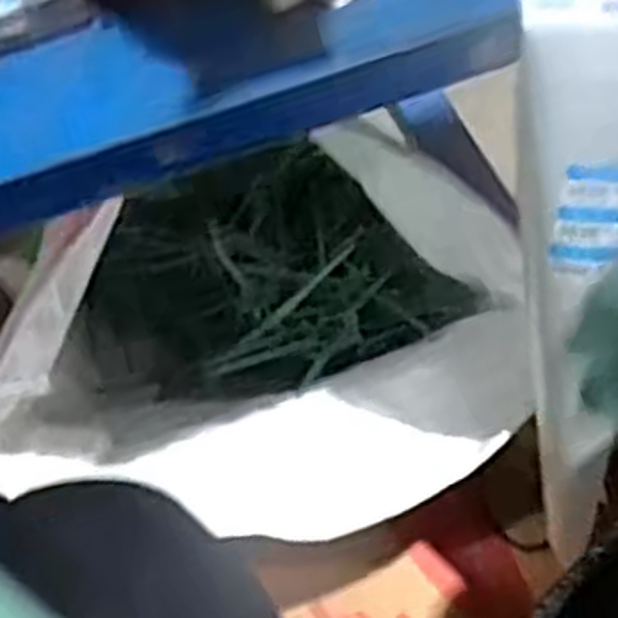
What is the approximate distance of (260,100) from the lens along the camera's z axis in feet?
1.857

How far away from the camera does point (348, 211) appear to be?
3.593 feet

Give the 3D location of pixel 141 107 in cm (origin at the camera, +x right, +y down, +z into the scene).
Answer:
(-8.6, -10.3, 55.5)

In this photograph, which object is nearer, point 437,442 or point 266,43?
point 266,43

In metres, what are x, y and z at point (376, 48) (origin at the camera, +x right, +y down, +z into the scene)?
(0.036, -0.138, 0.569)

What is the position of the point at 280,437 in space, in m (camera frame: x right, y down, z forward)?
(-0.023, 0.106, 0.897)

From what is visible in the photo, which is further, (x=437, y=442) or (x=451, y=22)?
(x=437, y=442)

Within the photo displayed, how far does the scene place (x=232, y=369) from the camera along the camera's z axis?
991mm

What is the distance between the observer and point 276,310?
102.2cm

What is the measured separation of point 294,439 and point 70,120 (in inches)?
16.09

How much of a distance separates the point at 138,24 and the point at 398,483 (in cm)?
39.2

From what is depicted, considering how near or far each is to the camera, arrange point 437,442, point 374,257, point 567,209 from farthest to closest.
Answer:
1. point 374,257
2. point 437,442
3. point 567,209

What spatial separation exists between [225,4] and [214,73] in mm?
44

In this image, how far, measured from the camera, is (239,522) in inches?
31.46

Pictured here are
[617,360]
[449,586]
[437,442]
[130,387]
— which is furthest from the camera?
[130,387]

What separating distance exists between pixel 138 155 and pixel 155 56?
5.5cm

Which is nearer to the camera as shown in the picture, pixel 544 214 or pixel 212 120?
pixel 212 120

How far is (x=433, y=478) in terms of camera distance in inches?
31.13

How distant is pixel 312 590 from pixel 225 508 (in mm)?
183

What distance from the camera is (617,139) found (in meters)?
0.600

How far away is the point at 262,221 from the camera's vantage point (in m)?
1.104

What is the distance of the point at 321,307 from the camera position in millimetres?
1019

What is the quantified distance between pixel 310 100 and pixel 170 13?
89 mm
